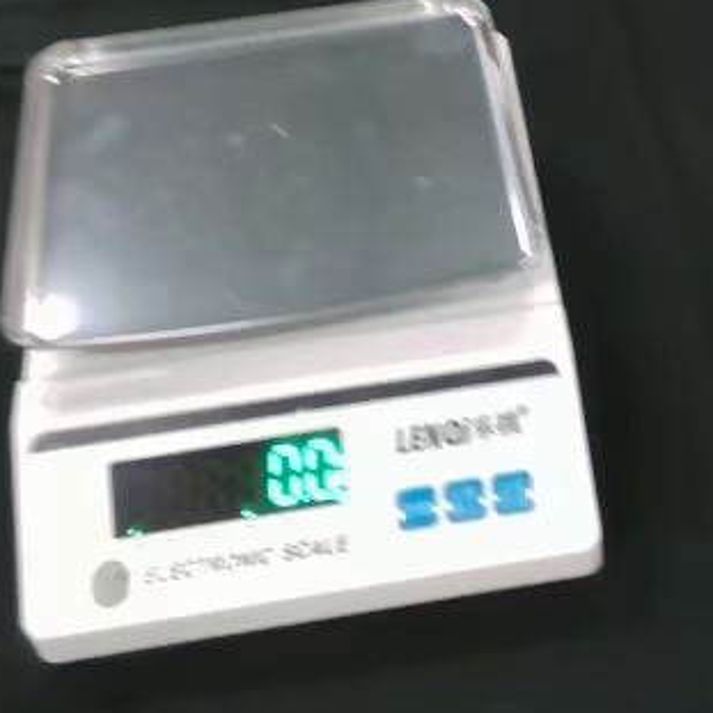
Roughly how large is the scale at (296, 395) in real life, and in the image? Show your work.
True size ≈ 18.2 cm
Opposite edges: (24, 358), (556, 275)
Size in the image = √((556 - 24)² + (358 - 275)²) = 538 px
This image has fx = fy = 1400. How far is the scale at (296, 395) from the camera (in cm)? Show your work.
Depth = focal length · true size / size in the image = 1400 · 18.2 / 538 = 47.4 cm
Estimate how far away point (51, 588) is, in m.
0.447
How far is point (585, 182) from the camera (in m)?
0.611
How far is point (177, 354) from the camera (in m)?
0.476
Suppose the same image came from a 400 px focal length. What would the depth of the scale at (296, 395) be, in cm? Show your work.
Depth = focal length · true size / size in the image = 400 · 18.2 / 538 = 13.5 cm
